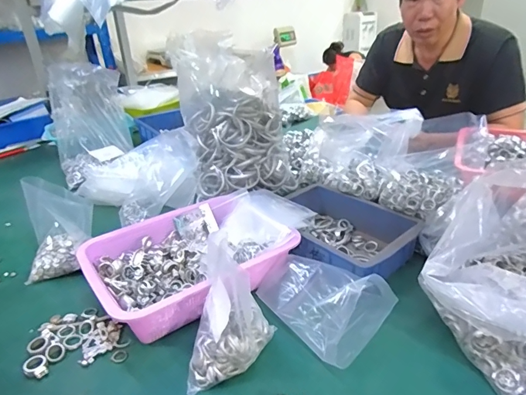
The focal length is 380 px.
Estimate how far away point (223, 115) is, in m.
0.720
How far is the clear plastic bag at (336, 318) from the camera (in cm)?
53.9
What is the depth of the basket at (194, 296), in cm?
62.0
